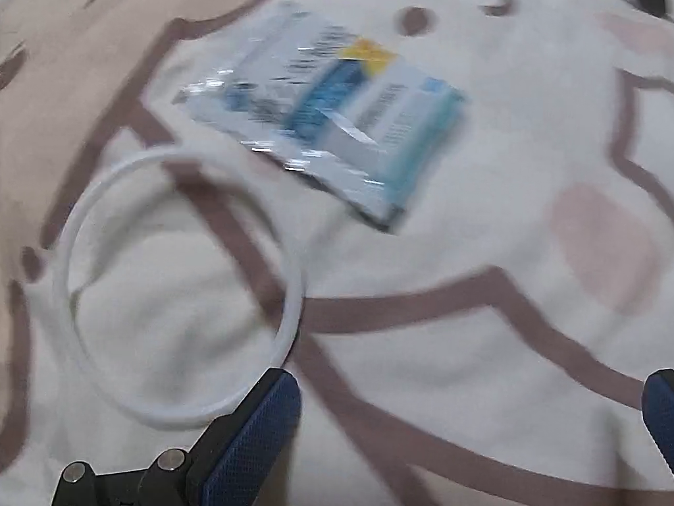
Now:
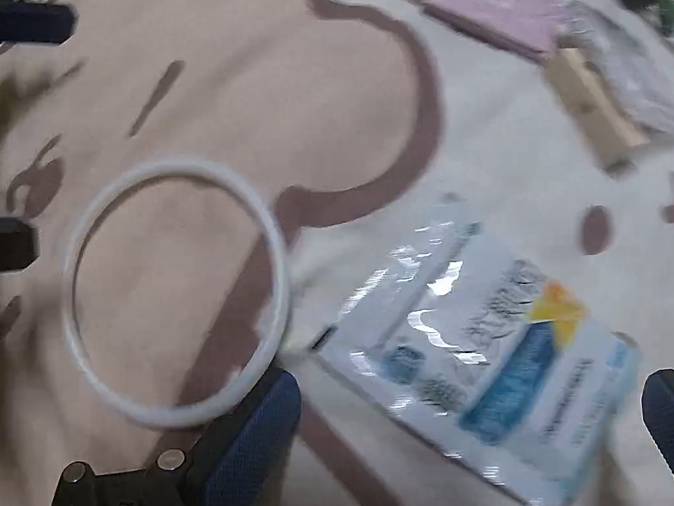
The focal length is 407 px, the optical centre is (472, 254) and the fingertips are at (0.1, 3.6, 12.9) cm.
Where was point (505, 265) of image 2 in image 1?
[321, 29]
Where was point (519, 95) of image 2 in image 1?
out of view
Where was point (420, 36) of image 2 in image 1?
out of view
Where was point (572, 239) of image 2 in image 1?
[392, 24]
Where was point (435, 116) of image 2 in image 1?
out of view
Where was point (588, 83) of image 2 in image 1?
out of view
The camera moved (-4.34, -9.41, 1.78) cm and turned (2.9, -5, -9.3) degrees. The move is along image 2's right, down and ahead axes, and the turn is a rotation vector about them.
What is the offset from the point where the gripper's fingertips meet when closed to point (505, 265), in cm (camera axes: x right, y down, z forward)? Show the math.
Match in image 1: (321, 29)
Lens distortion: too large to triangulate
Depth: about 12.7 cm
Right of the camera = (x - centre x) * depth / focal length = (505 - 472) * 12.7 / 407 = 1.0 cm
Down from the camera = (y - centre y) * depth / focal length = (265 - 254) * 12.7 / 407 = 0.3 cm
From the fingertips = (right, down, depth) - fingertips = (1.0, 0.3, 12.7) - (0.1, 3.6, 12.9) = (0.9, -3.3, -0.2) cm
Is that point where the fingertips would close? no
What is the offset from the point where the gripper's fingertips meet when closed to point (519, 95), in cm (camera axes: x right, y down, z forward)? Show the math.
Match in image 1: out of view, so can't triangulate
Depth: about 16.3 cm
Right of the camera: about 2.0 cm
Down from the camera: about -6.8 cm
From the fingertips = (right, down, depth) - fingertips = (2.0, -6.8, 16.3) - (0.1, 3.6, 12.9) = (1.9, -10.4, 3.4) cm
Is that point where the fingertips would close? no
